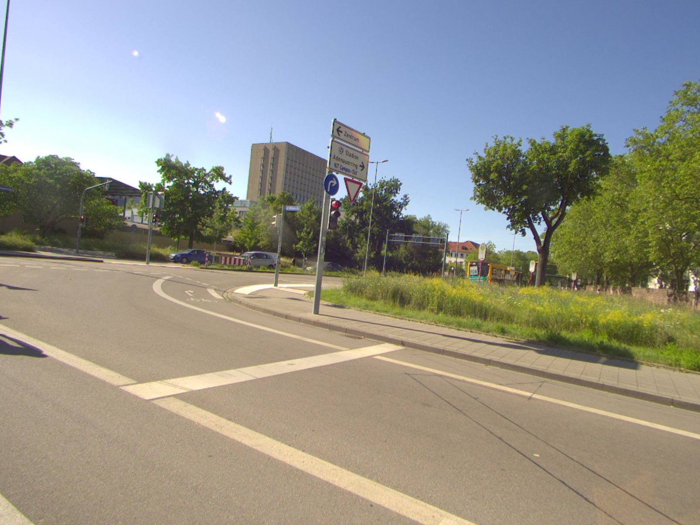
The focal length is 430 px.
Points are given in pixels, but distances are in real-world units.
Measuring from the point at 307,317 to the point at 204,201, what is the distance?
158 feet

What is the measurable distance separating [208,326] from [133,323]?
1.40m

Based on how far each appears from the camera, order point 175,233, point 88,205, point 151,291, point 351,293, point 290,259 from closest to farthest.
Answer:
1. point 151,291
2. point 351,293
3. point 88,205
4. point 175,233
5. point 290,259

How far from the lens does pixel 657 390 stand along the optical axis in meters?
7.30

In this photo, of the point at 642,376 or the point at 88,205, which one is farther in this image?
the point at 88,205

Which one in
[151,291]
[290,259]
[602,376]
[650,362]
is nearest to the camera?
[602,376]

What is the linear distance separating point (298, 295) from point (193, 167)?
152 ft

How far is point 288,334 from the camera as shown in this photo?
9.28m

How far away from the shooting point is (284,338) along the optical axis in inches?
346

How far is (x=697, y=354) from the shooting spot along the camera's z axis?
947 centimetres

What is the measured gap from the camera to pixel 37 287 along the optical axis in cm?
1164

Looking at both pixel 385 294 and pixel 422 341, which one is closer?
pixel 422 341

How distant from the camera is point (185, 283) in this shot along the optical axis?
17.5 m

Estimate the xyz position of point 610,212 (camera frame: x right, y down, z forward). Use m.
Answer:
(23.90, -4.37, 38.96)

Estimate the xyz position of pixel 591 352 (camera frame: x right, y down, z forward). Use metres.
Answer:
(5.79, 2.08, 10.10)

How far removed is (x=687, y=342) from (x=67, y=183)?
4547 centimetres

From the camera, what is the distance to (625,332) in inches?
444

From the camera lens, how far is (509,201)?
24.5 meters

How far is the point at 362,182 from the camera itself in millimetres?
12831

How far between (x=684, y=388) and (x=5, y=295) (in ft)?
45.7

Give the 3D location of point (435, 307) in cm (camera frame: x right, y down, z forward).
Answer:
(280, 143, 1406)

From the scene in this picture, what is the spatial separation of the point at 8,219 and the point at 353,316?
5086 cm

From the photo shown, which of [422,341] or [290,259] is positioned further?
[290,259]
